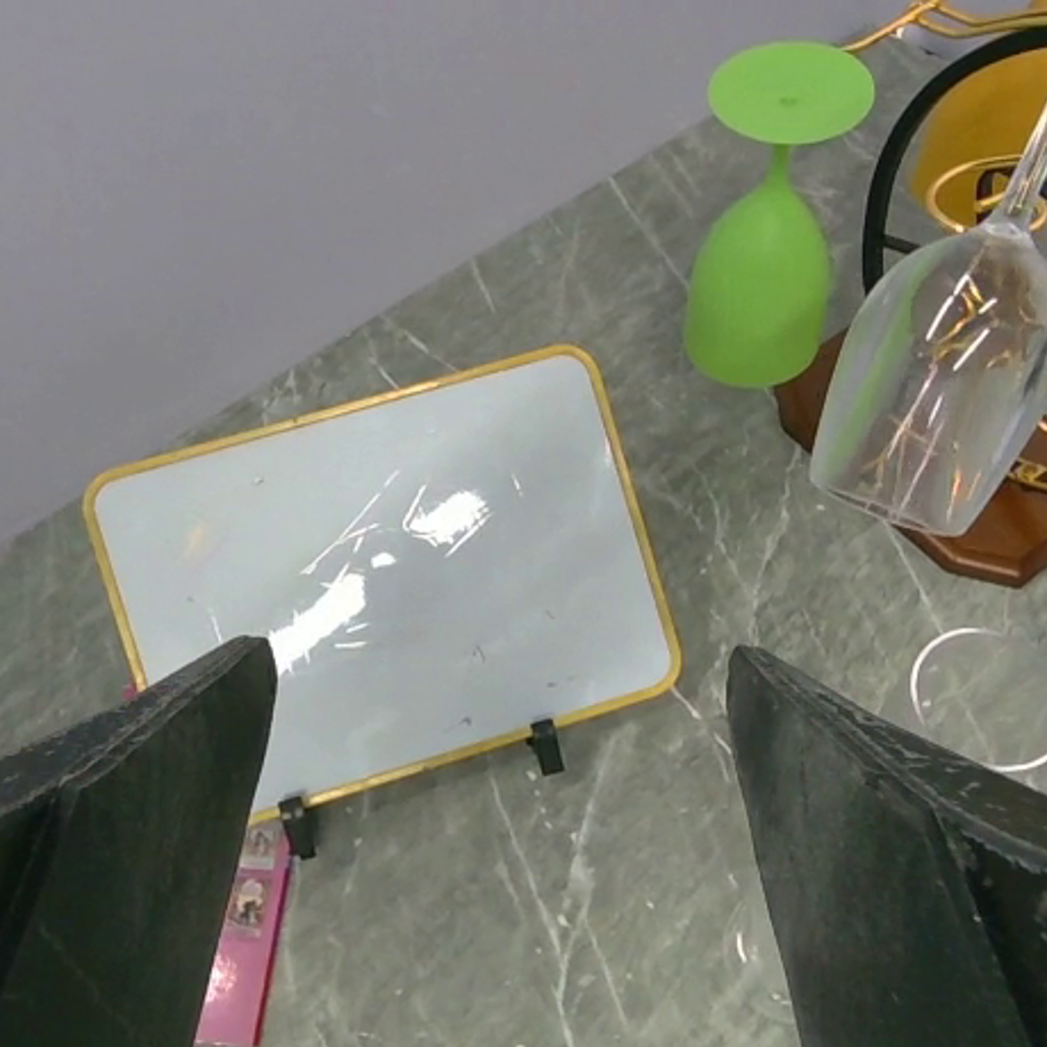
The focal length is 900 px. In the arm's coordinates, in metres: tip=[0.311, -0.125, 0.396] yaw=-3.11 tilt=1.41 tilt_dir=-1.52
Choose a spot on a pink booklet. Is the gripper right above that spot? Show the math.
Pink booklet: at (233, 1007)
Spot straight below the gripper: (601, 952)
Gap right in the picture ≈ -0.199 m
Gap up in the picture ≈ -0.028 m
Picture right, in the arm's axes = (cos(yaw), sin(yaw)) = (cos(-3.11), sin(-3.11)) = (-1.000, -0.032)
Picture up, in the arm's axes = (-sin(yaw), cos(yaw)) = (0.032, -1.000)
Move = gap right * picture right + gap up * picture up = -0.199 * (-1.000, -0.032) + (-0.028) * (0.032, -1.000) = (0.198, 0.034) m
Goal = tip + move = (0.311, -0.125) + (0.198, 0.034) = (0.509, -0.091) m
Length of the move = sqrt(0.198^2 + 0.034^2) = 0.201 m
Lined up (within 0.02 m)? 0.201 >= 0.02, so no
